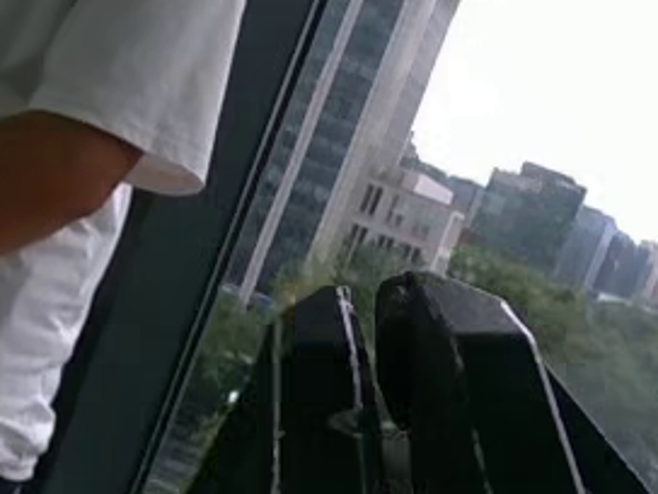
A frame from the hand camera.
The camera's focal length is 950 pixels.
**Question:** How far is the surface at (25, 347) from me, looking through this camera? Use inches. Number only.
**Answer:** 32

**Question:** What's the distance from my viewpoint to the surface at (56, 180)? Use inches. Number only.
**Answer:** 28

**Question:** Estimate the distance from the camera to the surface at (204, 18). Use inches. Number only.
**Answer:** 30

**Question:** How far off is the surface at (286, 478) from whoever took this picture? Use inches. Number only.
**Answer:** 3

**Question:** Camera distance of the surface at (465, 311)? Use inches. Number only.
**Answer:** 3

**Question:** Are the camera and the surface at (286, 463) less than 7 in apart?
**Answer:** yes

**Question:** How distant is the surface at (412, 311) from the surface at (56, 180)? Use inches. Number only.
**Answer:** 26

